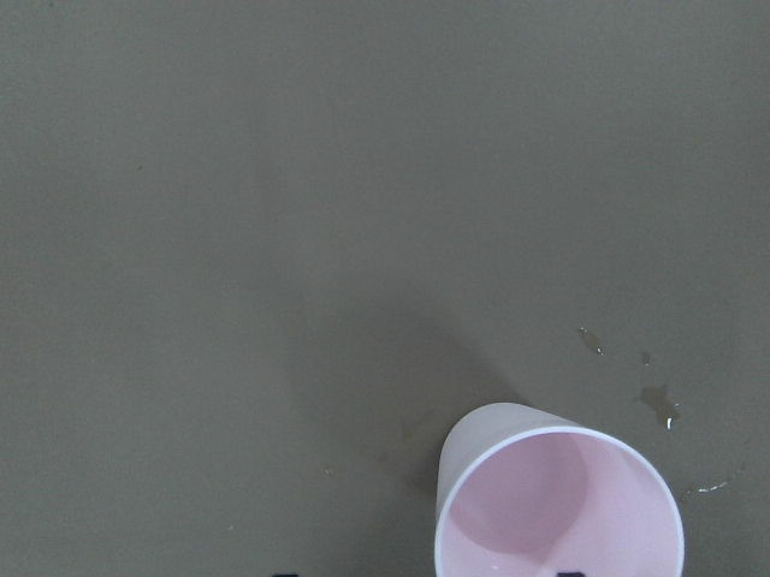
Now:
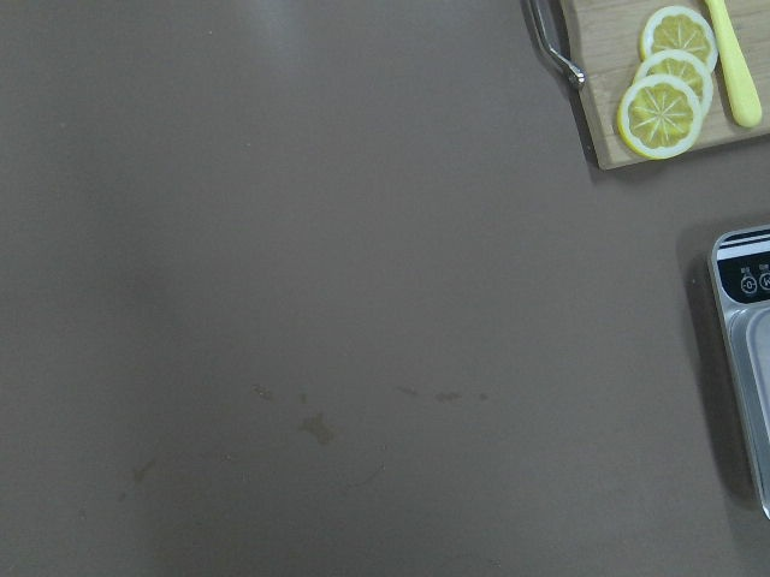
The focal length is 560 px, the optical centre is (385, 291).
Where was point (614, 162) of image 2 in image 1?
out of view
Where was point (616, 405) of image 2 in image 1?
out of view
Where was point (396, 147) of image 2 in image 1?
out of view
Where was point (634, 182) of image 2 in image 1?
out of view
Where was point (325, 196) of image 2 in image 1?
[720, 62]
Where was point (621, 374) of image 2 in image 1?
out of view
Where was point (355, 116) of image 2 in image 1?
out of view
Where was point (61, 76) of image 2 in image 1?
out of view
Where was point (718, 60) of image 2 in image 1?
out of view
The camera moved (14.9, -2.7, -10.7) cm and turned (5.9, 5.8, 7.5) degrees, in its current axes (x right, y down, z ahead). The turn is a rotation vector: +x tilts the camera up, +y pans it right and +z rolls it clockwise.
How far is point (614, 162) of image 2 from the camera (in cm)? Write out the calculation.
Match in image 1: out of view, so can't triangulate
Depth ~ 38.2 cm
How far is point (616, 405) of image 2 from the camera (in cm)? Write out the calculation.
Match in image 1: out of view, so can't triangulate
Depth ~ 38.8 cm
